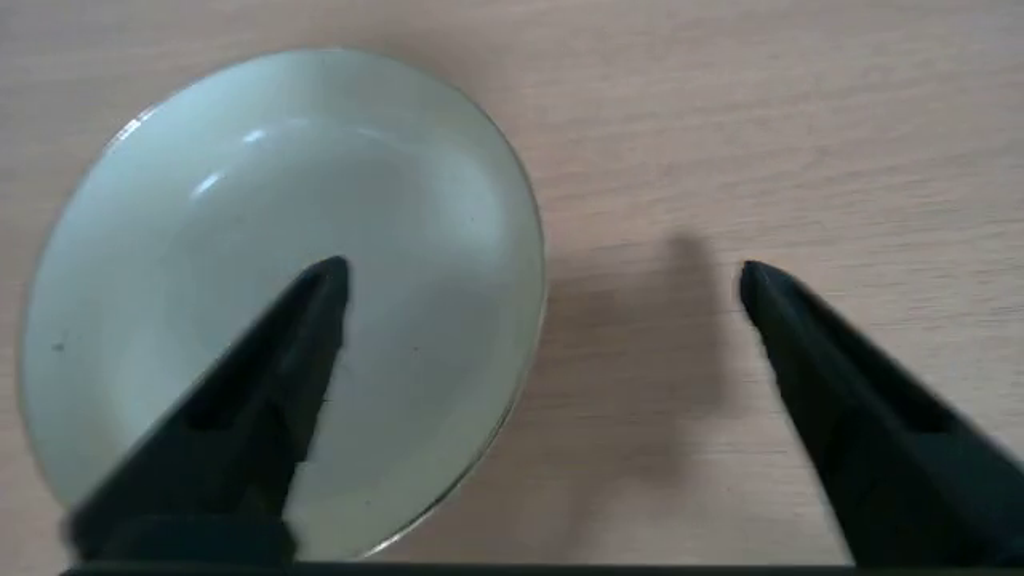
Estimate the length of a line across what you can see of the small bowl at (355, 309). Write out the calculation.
Real span: about 15.4 cm
Endpoints: (48, 242), (533, 348)
Span in pixels = sqrt((533 - 48)^2 + (348 - 242)^2) = 496 px
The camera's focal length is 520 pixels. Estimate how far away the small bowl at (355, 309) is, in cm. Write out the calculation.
Distance from the camera = focal length * real span / span in pixels = 520 * 15.4 / 496 = 16.1 cm
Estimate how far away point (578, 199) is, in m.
0.168
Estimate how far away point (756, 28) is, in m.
0.181
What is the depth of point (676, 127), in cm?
17.2
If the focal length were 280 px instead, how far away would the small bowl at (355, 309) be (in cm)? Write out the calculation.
Distance from the camera = focal length * real span / span in pixels = 280 * 15.4 / 496 = 8.7 cm
